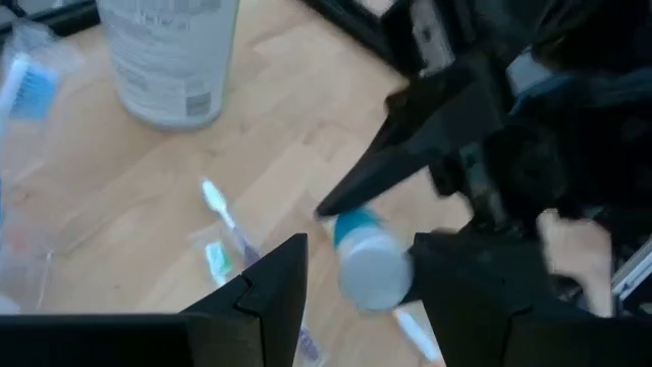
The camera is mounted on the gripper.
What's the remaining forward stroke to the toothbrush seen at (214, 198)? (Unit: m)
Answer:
Roughly 0.183 metres.
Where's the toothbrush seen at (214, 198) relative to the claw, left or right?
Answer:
Pretty sure it's left.
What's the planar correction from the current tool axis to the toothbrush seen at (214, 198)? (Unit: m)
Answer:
The gripper should go 0.115 metres to the left and 0.057 metres down.
